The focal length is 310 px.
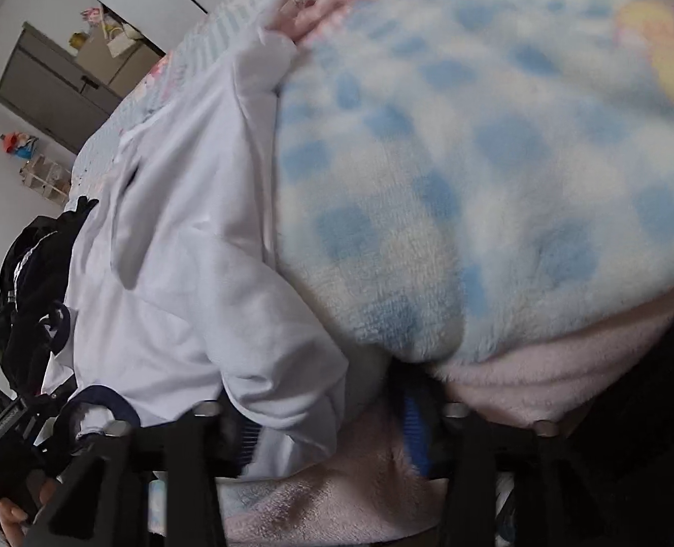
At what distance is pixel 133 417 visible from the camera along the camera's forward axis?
121 millimetres

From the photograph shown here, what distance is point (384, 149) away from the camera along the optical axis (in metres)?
0.087

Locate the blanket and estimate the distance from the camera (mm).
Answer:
[482, 168], 68 mm

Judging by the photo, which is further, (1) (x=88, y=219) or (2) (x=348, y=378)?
(1) (x=88, y=219)

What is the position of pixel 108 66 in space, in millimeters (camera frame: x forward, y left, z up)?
(1356, 1577, 1447)

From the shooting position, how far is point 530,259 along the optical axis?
5.9 cm

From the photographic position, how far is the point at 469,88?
7.3cm

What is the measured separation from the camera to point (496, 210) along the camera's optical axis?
0.214 ft

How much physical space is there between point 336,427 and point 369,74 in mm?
123

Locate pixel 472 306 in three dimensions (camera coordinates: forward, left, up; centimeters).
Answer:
(6.9, -3.2, -0.8)

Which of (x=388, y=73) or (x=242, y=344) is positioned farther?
(x=388, y=73)

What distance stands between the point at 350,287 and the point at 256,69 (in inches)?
4.50

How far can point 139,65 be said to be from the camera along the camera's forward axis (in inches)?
57.71

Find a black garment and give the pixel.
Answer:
[31, 295]

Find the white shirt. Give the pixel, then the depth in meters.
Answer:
[178,270], 0.100 meters

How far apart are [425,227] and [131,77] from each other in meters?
2.470

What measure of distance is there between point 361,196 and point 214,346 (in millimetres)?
56

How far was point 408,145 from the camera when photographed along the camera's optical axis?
84 millimetres

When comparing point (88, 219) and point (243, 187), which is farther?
point (88, 219)

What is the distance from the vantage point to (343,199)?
0.086m
